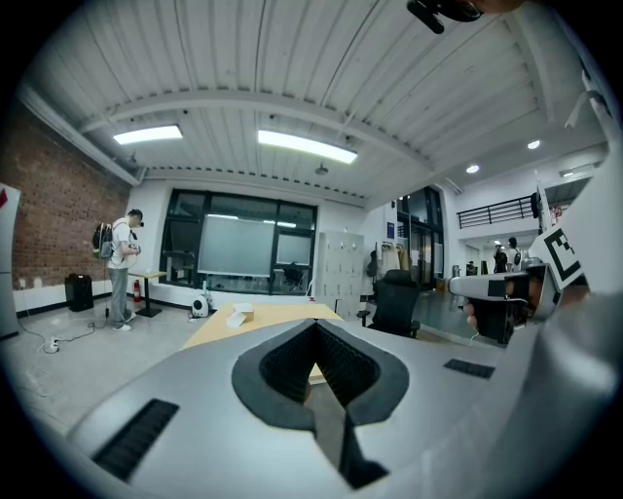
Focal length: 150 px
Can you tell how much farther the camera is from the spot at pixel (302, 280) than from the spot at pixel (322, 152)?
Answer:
roughly 6 feet
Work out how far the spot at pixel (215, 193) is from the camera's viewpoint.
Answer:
roughly 9 feet
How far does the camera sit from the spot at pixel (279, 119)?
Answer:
roughly 5 feet
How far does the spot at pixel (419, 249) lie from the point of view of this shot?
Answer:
roughly 15 feet
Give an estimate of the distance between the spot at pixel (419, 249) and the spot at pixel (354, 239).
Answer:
roughly 11 feet
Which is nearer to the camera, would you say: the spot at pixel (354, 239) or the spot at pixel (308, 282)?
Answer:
the spot at pixel (354, 239)
